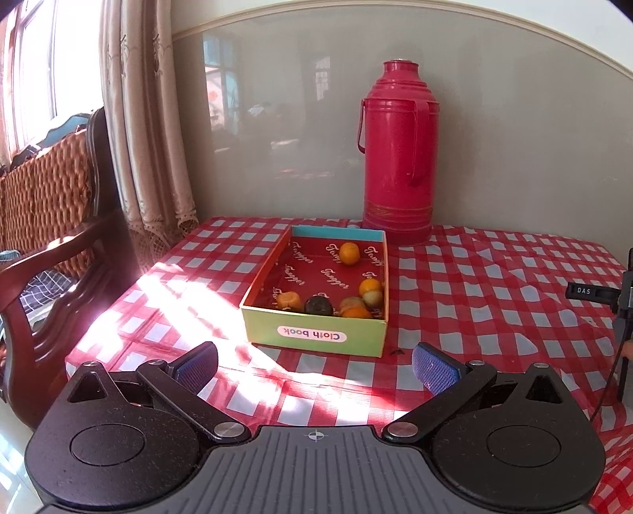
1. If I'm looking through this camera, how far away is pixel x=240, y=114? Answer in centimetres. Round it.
~63 cm
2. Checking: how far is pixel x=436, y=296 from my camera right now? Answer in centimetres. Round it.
~42 cm
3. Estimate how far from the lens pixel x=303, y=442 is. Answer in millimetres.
~57 mm
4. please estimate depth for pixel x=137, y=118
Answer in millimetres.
~535 mm
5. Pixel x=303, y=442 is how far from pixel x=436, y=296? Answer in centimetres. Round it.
~41 cm
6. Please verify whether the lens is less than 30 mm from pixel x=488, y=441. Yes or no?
no
